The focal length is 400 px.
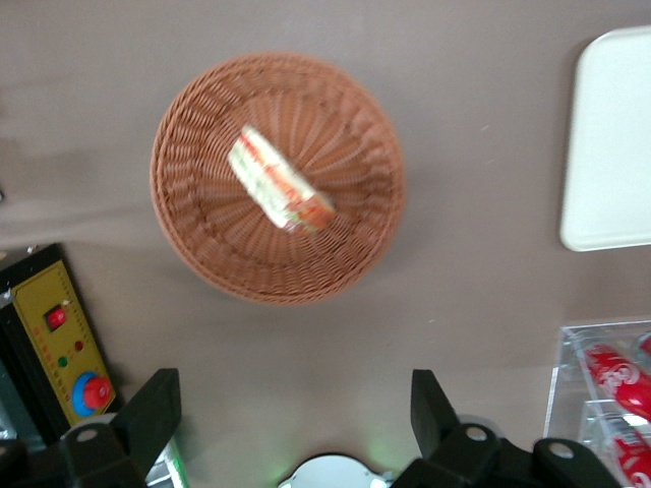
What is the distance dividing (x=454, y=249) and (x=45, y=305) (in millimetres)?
525

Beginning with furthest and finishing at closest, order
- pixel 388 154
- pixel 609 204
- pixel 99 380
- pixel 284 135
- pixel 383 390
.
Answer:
1. pixel 383 390
2. pixel 99 380
3. pixel 609 204
4. pixel 284 135
5. pixel 388 154

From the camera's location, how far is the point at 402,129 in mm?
484

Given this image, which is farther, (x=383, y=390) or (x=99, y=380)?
(x=383, y=390)

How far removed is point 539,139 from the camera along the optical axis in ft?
1.60

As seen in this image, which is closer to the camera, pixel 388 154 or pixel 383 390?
pixel 388 154

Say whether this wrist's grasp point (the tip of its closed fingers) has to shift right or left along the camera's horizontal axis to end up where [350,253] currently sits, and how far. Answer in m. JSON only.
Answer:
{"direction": "right", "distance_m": 0.040}

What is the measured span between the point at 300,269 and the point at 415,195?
0.588 ft

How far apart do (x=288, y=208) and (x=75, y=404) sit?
0.40 m

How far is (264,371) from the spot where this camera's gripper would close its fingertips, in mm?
476

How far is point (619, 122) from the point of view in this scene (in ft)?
1.57

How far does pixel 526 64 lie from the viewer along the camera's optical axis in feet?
1.50

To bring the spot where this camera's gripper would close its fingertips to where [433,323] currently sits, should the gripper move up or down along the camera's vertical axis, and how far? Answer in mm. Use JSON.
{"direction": "down", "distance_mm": 58}

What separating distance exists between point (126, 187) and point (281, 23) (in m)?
0.28

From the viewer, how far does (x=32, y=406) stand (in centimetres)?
44.7

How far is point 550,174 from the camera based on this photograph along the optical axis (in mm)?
503

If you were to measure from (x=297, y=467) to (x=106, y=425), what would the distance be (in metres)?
0.66

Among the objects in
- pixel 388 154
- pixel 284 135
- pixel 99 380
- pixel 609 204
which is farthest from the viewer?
pixel 99 380

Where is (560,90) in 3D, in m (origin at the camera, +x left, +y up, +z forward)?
(-0.278, 0.189, 0.468)

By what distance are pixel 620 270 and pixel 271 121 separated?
0.52 meters

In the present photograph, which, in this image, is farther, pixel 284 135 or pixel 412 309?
pixel 412 309

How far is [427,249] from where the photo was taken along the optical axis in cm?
54.0

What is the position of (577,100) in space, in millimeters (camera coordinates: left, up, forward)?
(-297, 178, 468)

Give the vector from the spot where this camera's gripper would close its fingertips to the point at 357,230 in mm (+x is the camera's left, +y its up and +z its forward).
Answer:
(-50, 77, 345)

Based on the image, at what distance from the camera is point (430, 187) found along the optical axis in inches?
20.05

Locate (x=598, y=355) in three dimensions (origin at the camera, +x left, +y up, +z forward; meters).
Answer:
(-0.367, -0.144, 0.533)

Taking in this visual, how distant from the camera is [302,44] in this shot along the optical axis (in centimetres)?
45.0
